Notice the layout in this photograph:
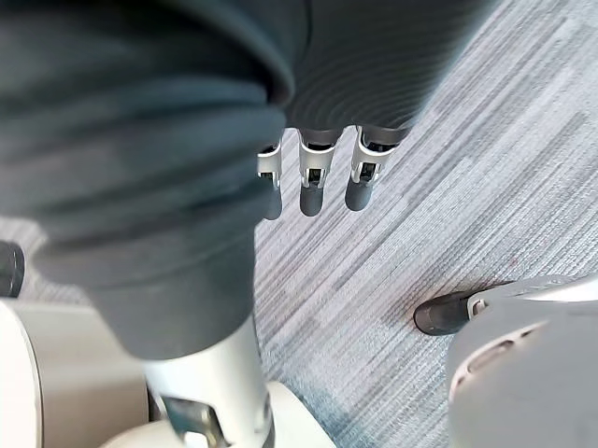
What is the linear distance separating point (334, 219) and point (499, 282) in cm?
32.5

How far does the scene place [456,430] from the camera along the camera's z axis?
17.2 cm

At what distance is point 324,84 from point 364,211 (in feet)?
1.85

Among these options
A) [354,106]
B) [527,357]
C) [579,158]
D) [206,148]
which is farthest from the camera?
[579,158]

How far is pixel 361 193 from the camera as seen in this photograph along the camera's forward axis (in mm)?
174

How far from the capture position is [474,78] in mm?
591

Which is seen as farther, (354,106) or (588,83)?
(588,83)

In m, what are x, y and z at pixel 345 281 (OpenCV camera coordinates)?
(0.111, 0.095, 0.595)

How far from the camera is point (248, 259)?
68mm

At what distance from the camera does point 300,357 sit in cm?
59.5

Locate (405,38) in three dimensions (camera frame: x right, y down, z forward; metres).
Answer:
(0.024, -0.042, 0.059)

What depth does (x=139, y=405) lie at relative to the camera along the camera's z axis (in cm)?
63.2

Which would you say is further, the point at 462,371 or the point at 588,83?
the point at 588,83

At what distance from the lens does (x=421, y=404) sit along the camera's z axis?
1.641 ft

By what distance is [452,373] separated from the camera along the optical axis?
0.641 ft

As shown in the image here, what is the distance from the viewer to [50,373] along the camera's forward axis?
0.52 meters

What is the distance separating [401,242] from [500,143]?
26.7cm

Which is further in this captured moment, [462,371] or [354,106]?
[462,371]

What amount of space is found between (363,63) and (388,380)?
0.58 meters

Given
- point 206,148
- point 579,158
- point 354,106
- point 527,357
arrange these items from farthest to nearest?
point 579,158
point 527,357
point 354,106
point 206,148

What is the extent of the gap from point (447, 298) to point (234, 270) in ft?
1.69

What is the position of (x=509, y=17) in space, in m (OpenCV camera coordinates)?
(0.465, -0.473, 0.591)
